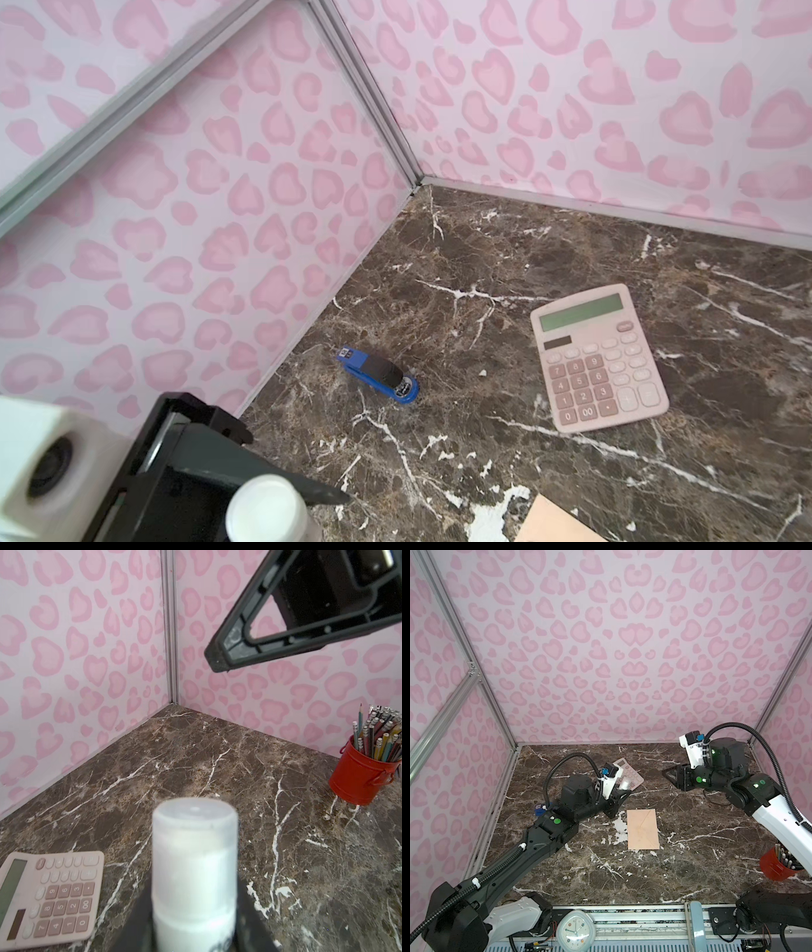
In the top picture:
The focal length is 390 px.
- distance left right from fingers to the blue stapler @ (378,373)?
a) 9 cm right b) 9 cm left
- b
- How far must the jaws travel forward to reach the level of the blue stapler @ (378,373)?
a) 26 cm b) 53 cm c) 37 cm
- c
